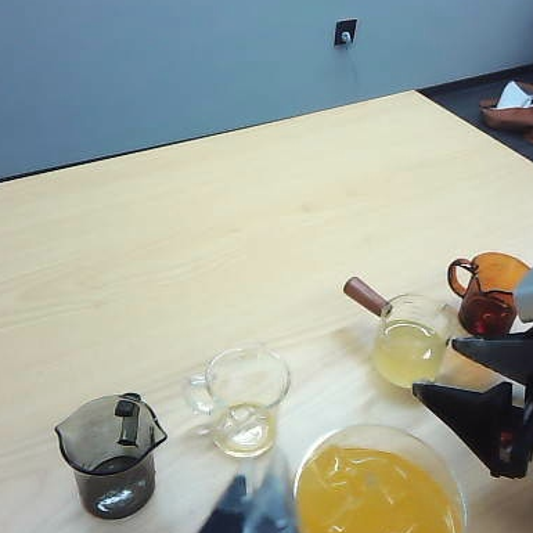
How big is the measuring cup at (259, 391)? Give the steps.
Physical size ~ 7.9 cm
Edge pixels: (210, 423), (289, 372)
Size in pixels = sqrt((289 - 210)**2 + (423 - 372)**2) = 94 px
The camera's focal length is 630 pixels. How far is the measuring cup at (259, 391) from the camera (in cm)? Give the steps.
Distance from the camera = focal length * physical size / size in pixels = 630 * 7.9 / 94 = 52.9 cm
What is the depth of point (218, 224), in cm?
68.3
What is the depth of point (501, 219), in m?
0.750
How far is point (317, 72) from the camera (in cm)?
240.3
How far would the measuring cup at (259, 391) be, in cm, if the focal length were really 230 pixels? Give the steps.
Distance from the camera = focal length * physical size / size in pixels = 230 * 7.9 / 94 = 19.3 cm
